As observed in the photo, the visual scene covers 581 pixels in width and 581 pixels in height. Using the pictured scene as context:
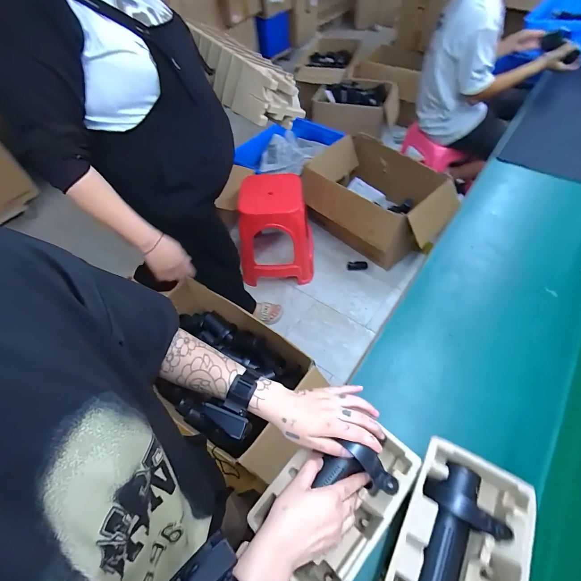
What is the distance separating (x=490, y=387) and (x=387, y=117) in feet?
6.95

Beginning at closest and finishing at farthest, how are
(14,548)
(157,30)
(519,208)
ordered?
(14,548), (157,30), (519,208)

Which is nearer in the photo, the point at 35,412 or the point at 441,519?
the point at 35,412

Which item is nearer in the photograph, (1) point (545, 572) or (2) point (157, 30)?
(1) point (545, 572)

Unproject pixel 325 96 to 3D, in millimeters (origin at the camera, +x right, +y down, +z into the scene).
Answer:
(249, -1391, 2237)

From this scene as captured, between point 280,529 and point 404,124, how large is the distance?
8.639 ft

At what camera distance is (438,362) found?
73.8cm

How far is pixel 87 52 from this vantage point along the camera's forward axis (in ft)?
1.92

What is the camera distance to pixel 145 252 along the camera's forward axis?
756mm

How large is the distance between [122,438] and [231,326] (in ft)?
3.67

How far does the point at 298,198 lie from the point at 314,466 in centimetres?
122.2

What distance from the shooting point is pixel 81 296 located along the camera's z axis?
271mm

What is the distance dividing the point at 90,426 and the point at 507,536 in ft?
1.67

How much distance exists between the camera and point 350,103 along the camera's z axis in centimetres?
221.0

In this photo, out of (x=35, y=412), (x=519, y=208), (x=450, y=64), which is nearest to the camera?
(x=35, y=412)

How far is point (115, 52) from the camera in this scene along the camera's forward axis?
1.960 feet

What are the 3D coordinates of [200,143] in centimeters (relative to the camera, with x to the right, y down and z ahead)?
(-22.4, -36.5, 77.4)

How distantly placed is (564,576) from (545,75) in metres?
1.87

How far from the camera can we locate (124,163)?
0.70 metres

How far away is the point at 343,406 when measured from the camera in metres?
0.45

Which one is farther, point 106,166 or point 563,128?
point 563,128

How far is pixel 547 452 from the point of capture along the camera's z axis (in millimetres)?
582

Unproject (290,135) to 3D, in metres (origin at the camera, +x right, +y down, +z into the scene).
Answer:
(0.001, -1.020, 2.052)
